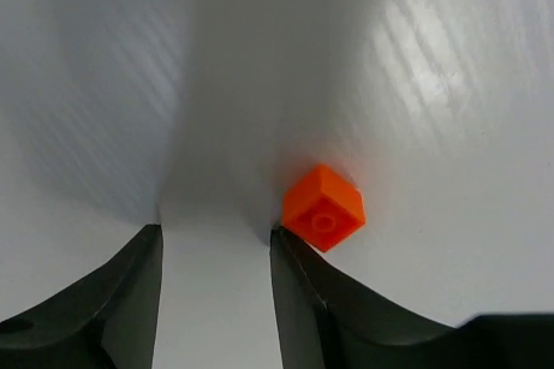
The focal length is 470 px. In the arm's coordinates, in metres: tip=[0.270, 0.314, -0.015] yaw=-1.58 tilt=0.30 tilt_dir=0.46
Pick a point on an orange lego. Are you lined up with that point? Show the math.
Orange lego: at (325, 212)
Going straight down, the gripper lands at: (216, 228)
Error right in the picture ≈ 0.031 m
Error up in the picture ≈ 0.020 m
Picture right, in the arm's axes = (cos(yaw), sin(yaw)) = (cos(-1.58), sin(-1.58)) = (-0.009, -1.000)
Picture up, in the arm's axes = (-sin(yaw), cos(yaw)) = (1.000, -0.009)
Move = error right × picture right + error up × picture up = 0.031 × (-0.009, -1.000) + 0.020 × (1.000, -0.009) = (0.020, -0.031) m
Target = tip + move = (0.270, 0.314) + (0.020, -0.031) = (0.290, 0.283) m
Distance to move = √(0.020² + (-0.031)²) = 0.037 m
Lined up (within 0.02 m)? 0.037 ≥ 0.02, so no
